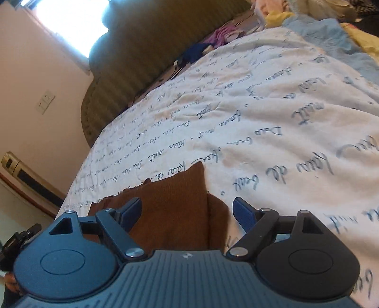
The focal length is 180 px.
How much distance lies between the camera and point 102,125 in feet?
3.703

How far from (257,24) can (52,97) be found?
4.598 feet

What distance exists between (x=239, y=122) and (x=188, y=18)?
1428mm

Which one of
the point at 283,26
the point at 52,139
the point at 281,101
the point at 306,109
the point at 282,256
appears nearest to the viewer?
the point at 282,256

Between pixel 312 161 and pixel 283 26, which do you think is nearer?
pixel 312 161

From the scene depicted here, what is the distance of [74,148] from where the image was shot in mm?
1094

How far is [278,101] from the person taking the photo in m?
0.197

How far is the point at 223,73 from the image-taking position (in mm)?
399

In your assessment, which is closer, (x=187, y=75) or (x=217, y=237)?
(x=217, y=237)

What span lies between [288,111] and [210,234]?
0.533ft

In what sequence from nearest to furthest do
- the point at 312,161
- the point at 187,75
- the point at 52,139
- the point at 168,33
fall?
the point at 312,161
the point at 187,75
the point at 52,139
the point at 168,33

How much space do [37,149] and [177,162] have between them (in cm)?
125.3

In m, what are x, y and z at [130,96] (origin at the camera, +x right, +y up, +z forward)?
(-0.412, 0.446, 1.158)

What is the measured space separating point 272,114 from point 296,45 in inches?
7.61

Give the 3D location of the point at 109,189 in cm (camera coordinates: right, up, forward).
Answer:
(-20.3, -7.8, 42.4)

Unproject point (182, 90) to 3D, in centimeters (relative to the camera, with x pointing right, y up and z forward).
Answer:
(-1.4, 19.3, 46.6)

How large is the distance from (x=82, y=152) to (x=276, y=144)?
50.75 inches

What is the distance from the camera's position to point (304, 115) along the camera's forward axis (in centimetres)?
16.2

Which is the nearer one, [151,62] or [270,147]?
[270,147]

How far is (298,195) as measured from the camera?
13.0cm

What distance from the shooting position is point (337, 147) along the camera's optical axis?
12.0cm

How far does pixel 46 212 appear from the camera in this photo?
43.02 inches

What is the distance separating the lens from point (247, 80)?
0.981 ft
